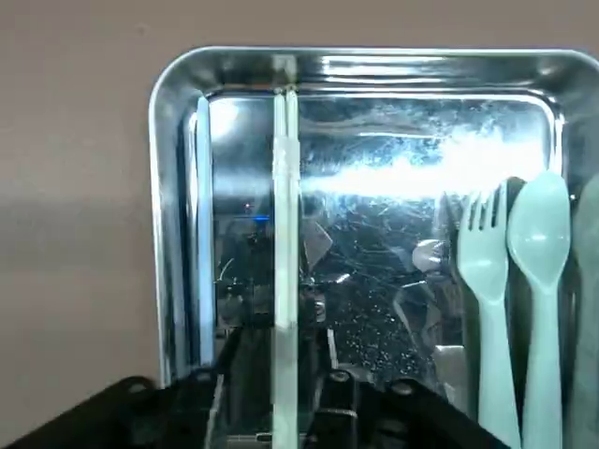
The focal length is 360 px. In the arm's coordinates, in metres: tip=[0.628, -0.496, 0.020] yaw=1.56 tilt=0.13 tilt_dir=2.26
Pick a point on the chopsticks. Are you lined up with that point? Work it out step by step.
Chopsticks: pixel (283, 233)
Spot straight below the gripper: (281, 336)
Offset right in the picture ~ 0.000 m
Offset up in the picture ~ 0.049 m
Picture right, in the arm's axes = (cos(yaw), sin(yaw)) = (cos(1.56), sin(1.56)) = (0.011, 1.000)
Picture up, in the arm's axes = (-sin(yaw), cos(yaw)) = (-1.000, 0.011)
Move = offset right * picture right + offset up * picture up = 0.000 * (0.011, 1.000) + 0.049 * (-1.000, 0.011) = (-0.049, 0.001) m
Goal = tip + move = (0.628, -0.496) + (-0.049, 0.001) = (0.579, -0.495) m
Length of the move = sqrt((-0.049)**2 + 0.001**2) = 0.049 m
Lined up (within 0.02 m)? 0.049 >= 0.02, so no
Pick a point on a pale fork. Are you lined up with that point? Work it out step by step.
Pale fork: pixel (482, 281)
Spot straight below the gripper: (281, 336)
Offset right in the picture ~ 0.098 m
Offset up in the picture ~ 0.025 m
Picture right, in the arm's axes = (cos(yaw), sin(yaw)) = (cos(1.56), sin(1.56)) = (0.011, 1.000)
Picture up, in the arm's axes = (-sin(yaw), cos(yaw)) = (-1.000, 0.011)
Move = offset right * picture right + offset up * picture up = 0.098 * (0.011, 1.000) + 0.025 * (-1.000, 0.011) = (-0.024, 0.098) m
Goal = tip + move = (0.628, -0.496) + (-0.024, 0.098) = (0.604, -0.398) m
Length of the move = sqrt((-0.024)**2 + 0.098**2) = 0.101 m
Lined up (within 0.02 m)? 0.101 >= 0.02, so no
